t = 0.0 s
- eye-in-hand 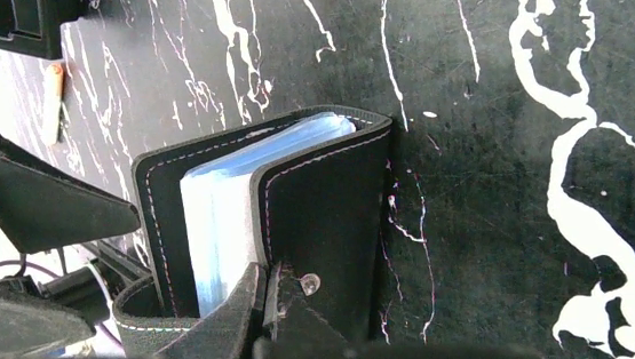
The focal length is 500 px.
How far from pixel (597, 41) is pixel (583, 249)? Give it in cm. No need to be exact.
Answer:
5 cm
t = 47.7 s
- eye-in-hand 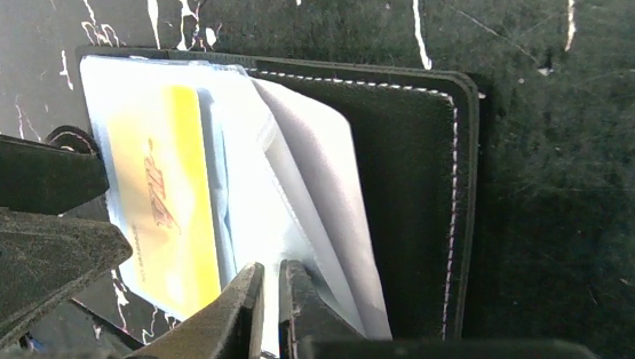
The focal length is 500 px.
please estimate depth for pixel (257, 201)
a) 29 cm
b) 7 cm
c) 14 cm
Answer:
c
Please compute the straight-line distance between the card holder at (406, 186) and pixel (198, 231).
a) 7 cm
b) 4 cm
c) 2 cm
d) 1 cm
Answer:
a
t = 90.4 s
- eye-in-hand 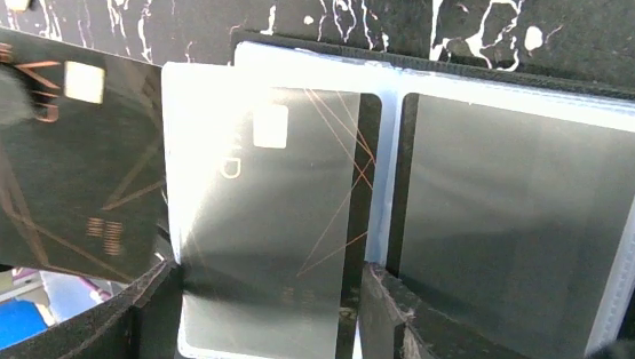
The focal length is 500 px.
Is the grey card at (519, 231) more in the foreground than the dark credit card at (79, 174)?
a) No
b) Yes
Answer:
b
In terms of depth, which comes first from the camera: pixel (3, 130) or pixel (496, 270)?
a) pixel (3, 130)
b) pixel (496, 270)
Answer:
b
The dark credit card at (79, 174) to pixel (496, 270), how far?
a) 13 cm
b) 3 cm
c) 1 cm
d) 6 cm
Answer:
a
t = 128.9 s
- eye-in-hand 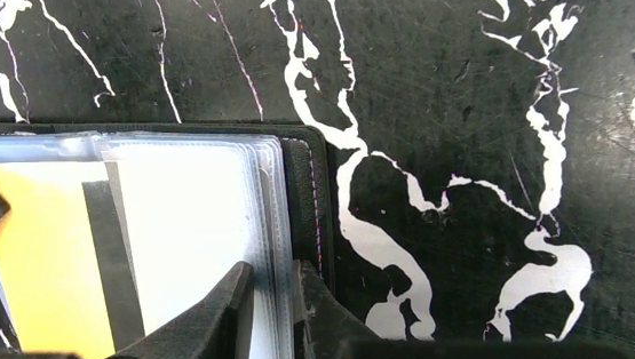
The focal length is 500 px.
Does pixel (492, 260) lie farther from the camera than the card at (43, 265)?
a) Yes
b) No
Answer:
b
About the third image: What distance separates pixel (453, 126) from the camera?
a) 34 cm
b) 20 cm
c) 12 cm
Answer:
c
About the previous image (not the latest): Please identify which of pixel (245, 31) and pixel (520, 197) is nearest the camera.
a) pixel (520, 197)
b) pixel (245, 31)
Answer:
a
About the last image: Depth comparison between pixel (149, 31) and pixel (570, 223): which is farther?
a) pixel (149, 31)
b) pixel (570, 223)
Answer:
a
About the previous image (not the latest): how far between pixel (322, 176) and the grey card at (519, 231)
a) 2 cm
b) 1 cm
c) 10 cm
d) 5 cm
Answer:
d
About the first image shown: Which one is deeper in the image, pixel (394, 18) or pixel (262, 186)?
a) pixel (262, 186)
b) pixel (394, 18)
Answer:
b
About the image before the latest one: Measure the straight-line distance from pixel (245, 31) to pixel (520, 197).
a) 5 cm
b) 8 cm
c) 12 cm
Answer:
c
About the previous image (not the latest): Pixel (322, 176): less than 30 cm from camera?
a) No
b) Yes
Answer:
b
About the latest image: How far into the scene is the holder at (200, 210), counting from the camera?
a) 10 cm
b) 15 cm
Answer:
b
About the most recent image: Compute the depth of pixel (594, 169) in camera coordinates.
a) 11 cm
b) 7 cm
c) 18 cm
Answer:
a
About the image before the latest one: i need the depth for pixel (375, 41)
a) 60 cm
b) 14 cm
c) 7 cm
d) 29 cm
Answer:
b
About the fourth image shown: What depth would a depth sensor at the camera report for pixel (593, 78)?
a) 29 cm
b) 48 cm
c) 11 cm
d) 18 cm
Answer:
c
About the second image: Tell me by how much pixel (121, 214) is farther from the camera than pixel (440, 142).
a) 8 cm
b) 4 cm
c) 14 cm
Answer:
a
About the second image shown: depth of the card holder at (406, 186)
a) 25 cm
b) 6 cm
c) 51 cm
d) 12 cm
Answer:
d
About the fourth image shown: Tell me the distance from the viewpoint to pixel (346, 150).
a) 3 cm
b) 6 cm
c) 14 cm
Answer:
c
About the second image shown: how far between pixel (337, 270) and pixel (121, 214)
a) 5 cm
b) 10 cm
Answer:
b
